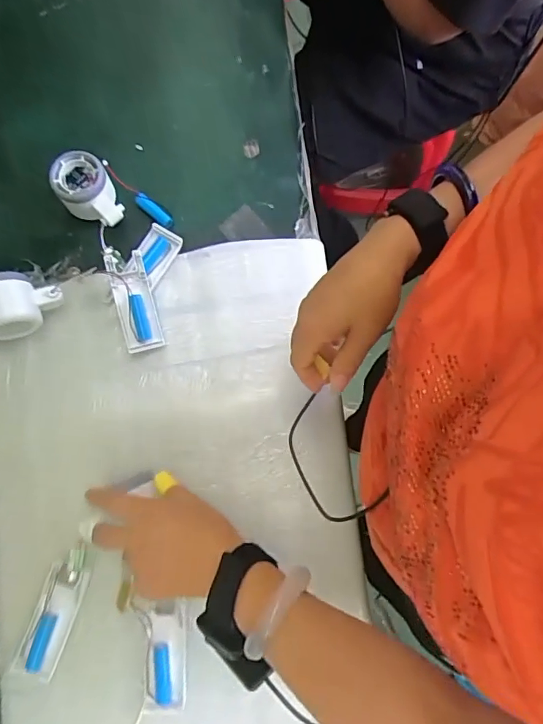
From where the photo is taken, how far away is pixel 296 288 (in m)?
0.546

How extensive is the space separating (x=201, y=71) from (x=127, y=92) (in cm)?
9.6

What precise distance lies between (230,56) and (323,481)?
1.729 feet

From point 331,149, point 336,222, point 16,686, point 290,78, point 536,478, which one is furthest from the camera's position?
point 336,222

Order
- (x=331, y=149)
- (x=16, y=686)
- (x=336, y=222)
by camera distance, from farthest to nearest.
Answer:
1. (x=336, y=222)
2. (x=331, y=149)
3. (x=16, y=686)

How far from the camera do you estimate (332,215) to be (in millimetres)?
1152

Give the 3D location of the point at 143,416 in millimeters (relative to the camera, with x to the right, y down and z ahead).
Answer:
(-134, 58, 509)

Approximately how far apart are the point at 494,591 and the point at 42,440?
450 mm

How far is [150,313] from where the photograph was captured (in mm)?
524

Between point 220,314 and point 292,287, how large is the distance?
0.087m

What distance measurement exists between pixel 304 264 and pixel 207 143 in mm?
191

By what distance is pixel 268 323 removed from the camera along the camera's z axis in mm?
537

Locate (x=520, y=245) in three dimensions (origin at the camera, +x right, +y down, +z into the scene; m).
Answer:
(0.111, -0.052, 0.216)

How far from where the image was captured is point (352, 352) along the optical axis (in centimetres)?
38.0

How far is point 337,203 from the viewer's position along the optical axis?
119.0 cm

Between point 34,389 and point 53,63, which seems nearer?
point 34,389

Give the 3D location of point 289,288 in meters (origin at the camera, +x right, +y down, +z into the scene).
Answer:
(0.020, -0.083, 0.545)

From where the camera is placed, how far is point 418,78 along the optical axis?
769mm

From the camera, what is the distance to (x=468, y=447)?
0.665 feet

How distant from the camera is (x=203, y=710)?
459 mm

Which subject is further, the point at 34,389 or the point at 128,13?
the point at 128,13

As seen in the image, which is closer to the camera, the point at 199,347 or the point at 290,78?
the point at 199,347

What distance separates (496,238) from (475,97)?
75.3 cm
